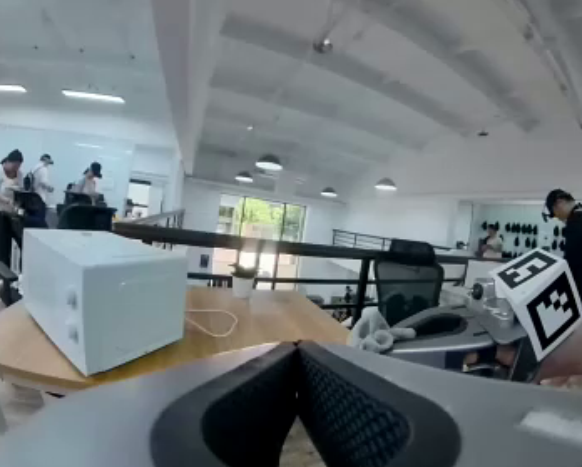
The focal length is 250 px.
Seen from the camera, the microwave near (104, 298) lies at a depth of 0.46 m.
Seen from the camera, the point at (437, 143) lies at a depth of 5.43 m.
Seen from the camera, the point at (373, 99) lies at a depth of 4.23 m.
Seen from the camera, the point at (276, 32) lies at a depth of 2.90 m.
